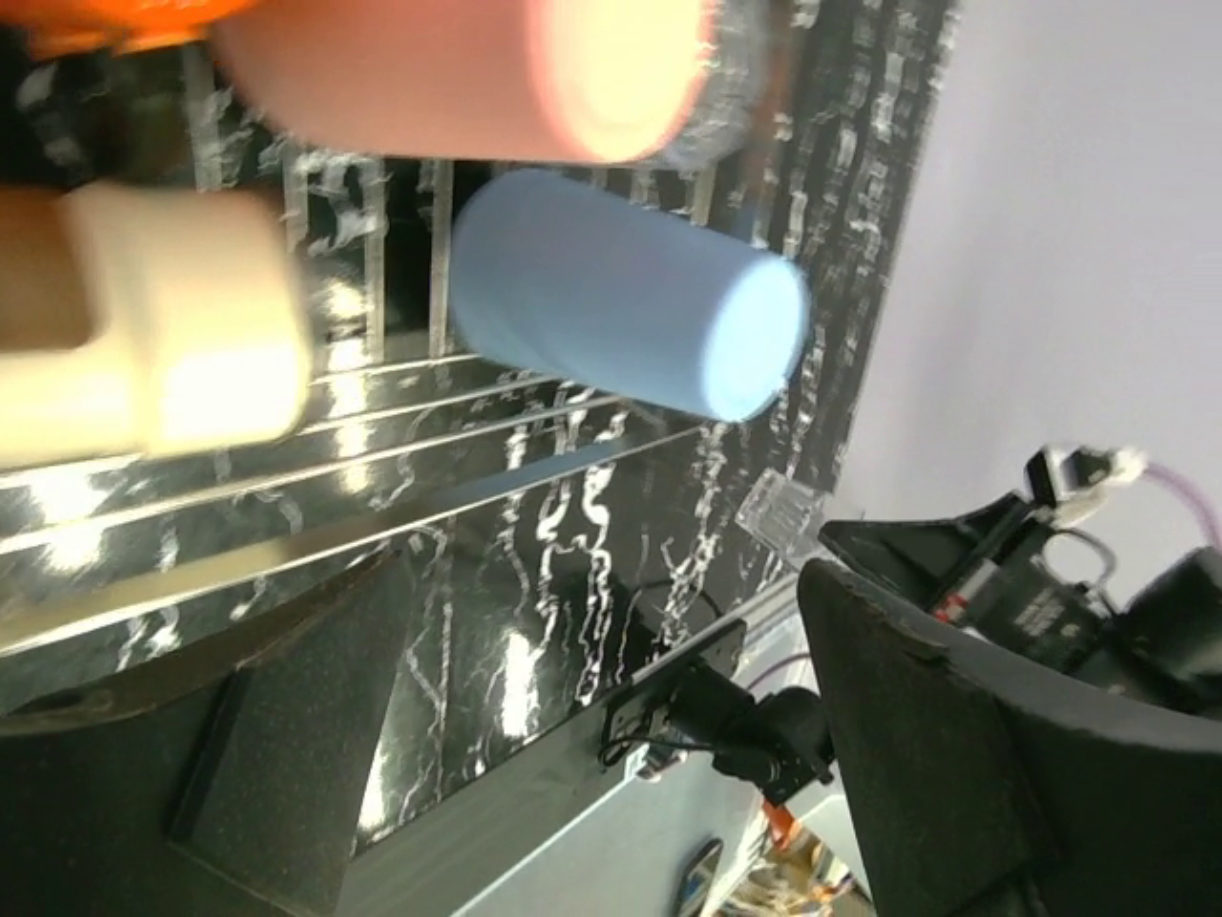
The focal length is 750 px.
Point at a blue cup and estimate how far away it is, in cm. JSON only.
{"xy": [592, 287], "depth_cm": 26.6}
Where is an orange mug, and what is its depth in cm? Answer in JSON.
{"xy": [138, 33], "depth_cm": 14.2}
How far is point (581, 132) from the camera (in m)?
0.169
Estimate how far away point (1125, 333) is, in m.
0.643
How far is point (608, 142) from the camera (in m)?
0.176
